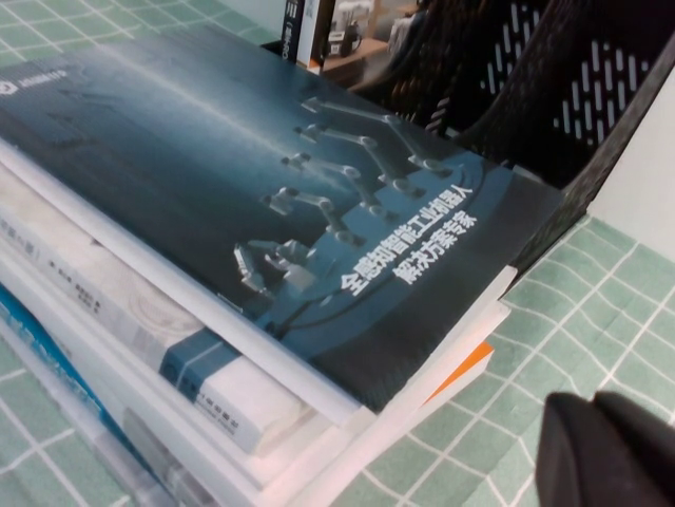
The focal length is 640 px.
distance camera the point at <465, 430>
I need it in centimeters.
36
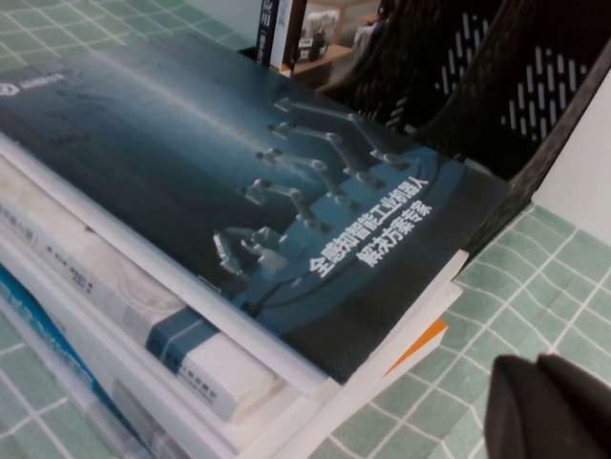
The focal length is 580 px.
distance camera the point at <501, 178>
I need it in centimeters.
59
